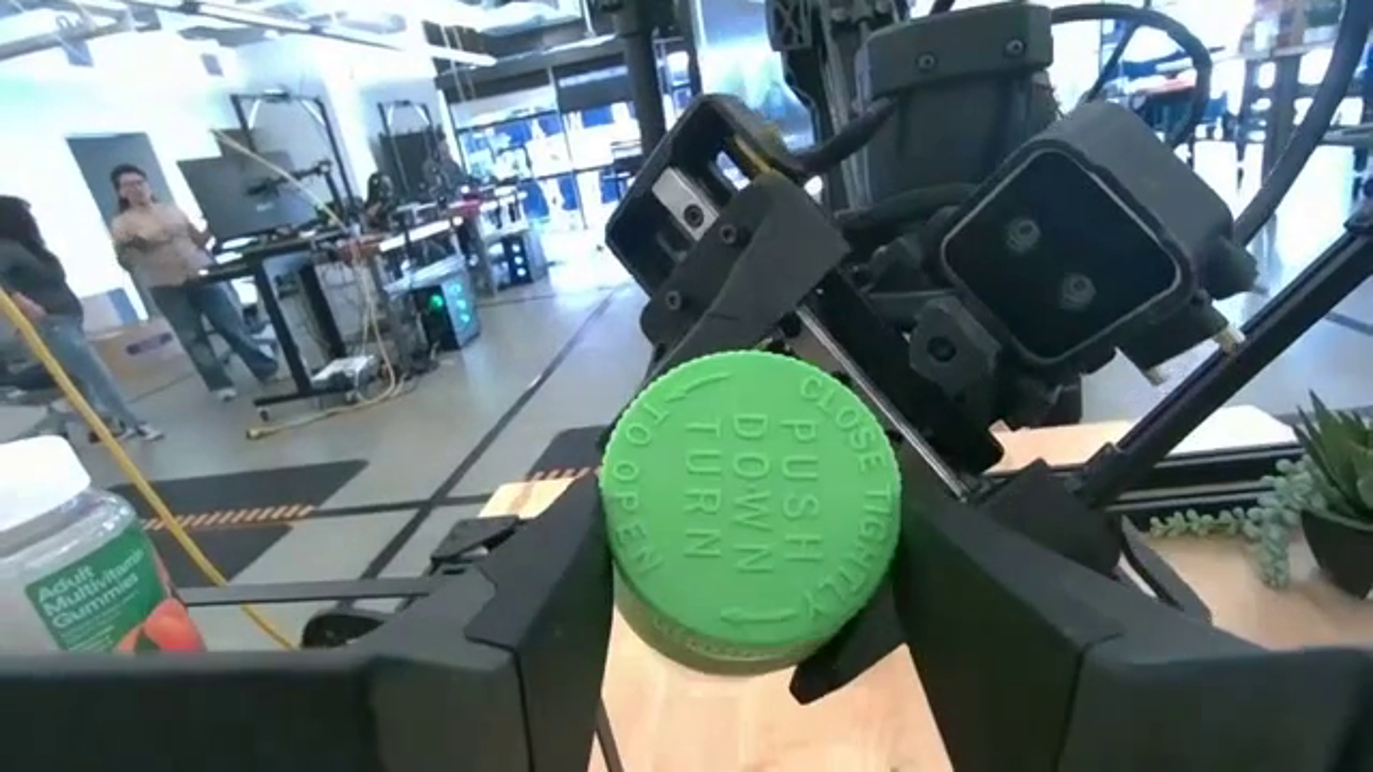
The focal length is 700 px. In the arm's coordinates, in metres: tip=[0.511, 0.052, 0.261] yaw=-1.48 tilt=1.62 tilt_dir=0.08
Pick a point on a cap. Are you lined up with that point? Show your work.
Cap: pixel (751, 505)
Going straight down, the gripper lands at: (756, 513)
Offset right in the image ≈ -0.001 m
Offset up in the image ≈ -0.006 m
Image right, in the arm's axes = (cos(yaw), sin(yaw)) = (cos(-1.48), sin(-1.48)) = (0.091, -0.996)
Image up, in the arm's axes = (-sin(yaw), cos(yaw)) = (0.996, 0.091)
Move = offset right * image right + offset up * image up = -0.001 * (0.091, -0.996) + (-0.006) * (0.996, 0.091) = (-0.006, 0.000) m
Target = tip + move = (0.511, 0.052) + (-0.006, 0.000) = (0.505, 0.052) m
Distance to move = sqrt((-0.006)^2 + 0.000^2) = 0.006 m
Lined up (within 0.02 m)? 0.006 < 0.02, so yes
